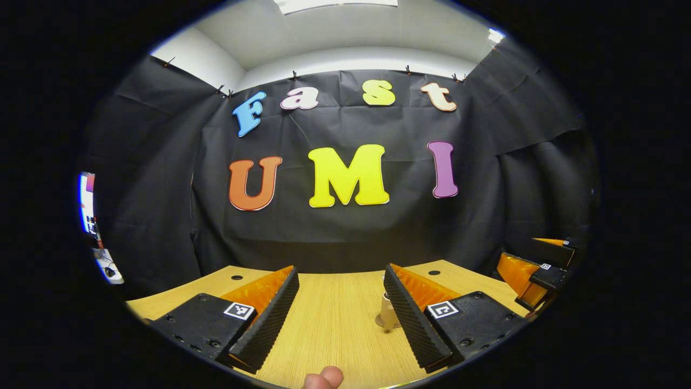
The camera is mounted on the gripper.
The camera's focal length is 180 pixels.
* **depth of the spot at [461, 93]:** 652 mm
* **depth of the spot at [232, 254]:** 631 mm
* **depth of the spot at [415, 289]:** 91 mm
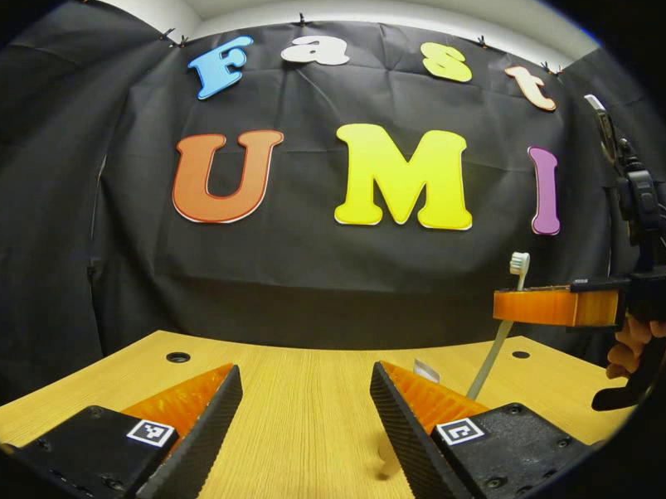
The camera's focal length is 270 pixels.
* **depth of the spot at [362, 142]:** 614 mm
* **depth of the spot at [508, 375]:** 384 mm
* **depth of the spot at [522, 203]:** 614 mm
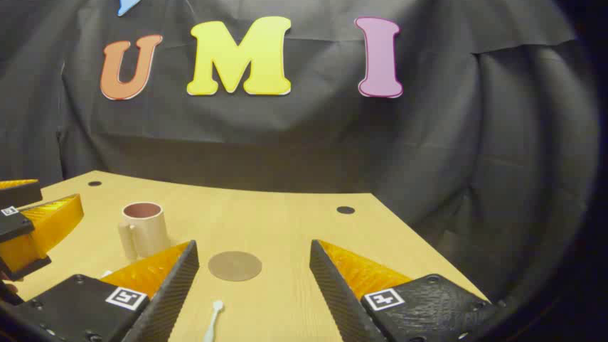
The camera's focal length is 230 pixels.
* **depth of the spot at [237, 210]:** 591 mm
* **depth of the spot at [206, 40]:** 648 mm
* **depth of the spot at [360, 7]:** 611 mm
